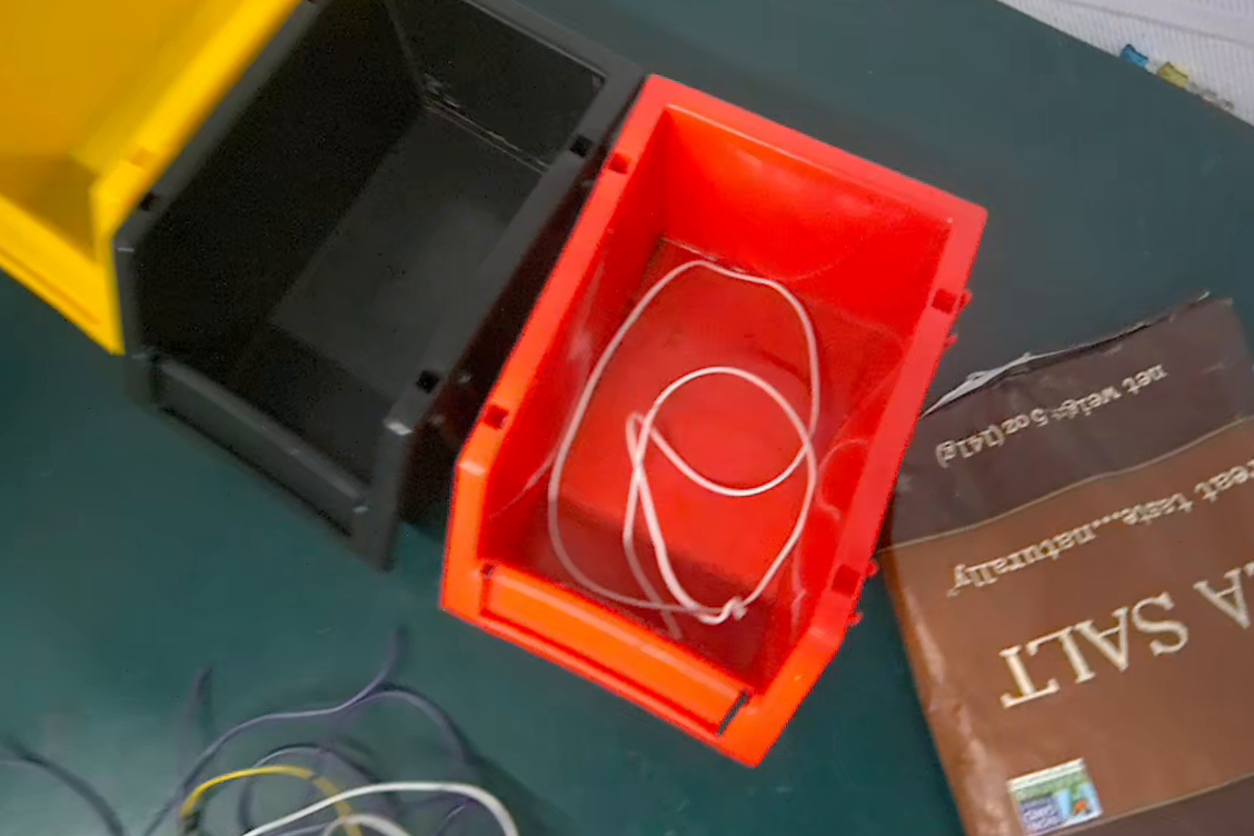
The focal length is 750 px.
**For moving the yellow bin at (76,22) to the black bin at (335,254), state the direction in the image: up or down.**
down

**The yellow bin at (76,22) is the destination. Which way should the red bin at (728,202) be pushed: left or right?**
left

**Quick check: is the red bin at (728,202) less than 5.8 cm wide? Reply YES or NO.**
NO

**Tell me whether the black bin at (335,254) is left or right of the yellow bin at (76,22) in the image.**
right

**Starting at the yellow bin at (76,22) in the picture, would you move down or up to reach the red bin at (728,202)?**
down

